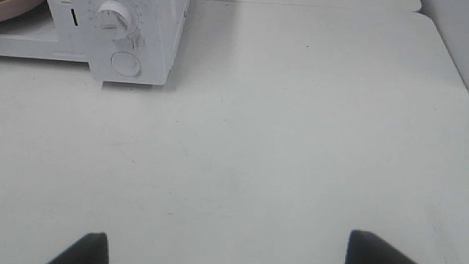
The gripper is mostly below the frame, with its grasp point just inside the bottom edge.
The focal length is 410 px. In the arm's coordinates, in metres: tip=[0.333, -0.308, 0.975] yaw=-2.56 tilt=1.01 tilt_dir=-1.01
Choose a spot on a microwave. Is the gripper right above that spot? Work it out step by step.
Microwave: pixel (160, 11)
Going straight down, the gripper lands: below the picture
Offset right in the picture ~ -0.062 m
Offset up in the picture ~ 0.350 m
Picture right, in the arm's axes = (cos(yaw), sin(yaw)) = (cos(-2.56), sin(-2.56)) = (-0.836, -0.549)
Picture up, in the arm's axes = (-sin(yaw), cos(yaw)) = (0.549, -0.836)
Move = offset right * picture right + offset up * picture up = -0.062 * (-0.836, -0.549) + 0.350 * (0.549, -0.836) = (0.244, -0.259) m
New position = tip + move = (0.333, -0.308) + (0.244, -0.259) = (0.577, -0.567) m
Distance to move = sqrt(0.244**2 + (-0.259)**2) = 0.356 m
Lined up (within 0.02 m)? 0.356 >= 0.02, so no
